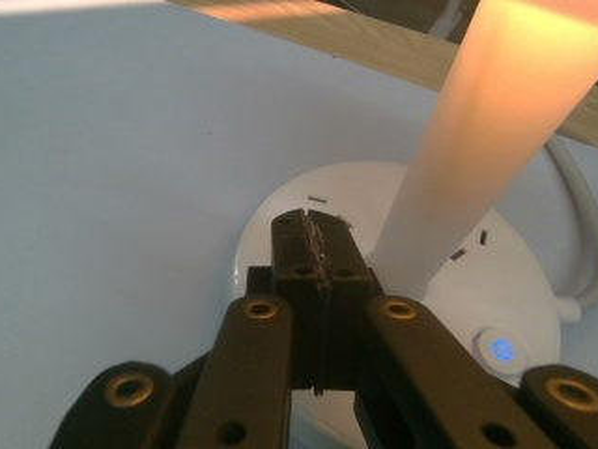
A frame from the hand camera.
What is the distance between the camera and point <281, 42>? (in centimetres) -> About 27.3 centimetres.
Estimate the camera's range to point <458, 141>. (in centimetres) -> About 8.4 centimetres.
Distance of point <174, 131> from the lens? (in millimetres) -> About 217 millimetres.
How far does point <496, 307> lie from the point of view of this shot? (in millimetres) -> About 144 millimetres.
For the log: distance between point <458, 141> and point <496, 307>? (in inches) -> About 3.3 inches.
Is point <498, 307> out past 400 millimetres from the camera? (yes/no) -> No.
